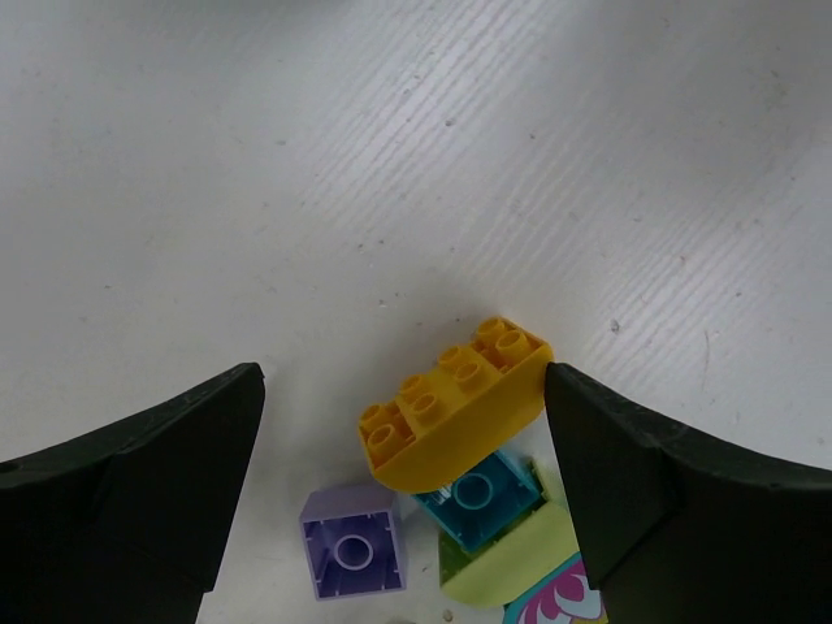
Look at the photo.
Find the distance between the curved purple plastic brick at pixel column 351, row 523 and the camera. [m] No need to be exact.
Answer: 0.17 m
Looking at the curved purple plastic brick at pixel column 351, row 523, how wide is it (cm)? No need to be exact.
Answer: 3 cm
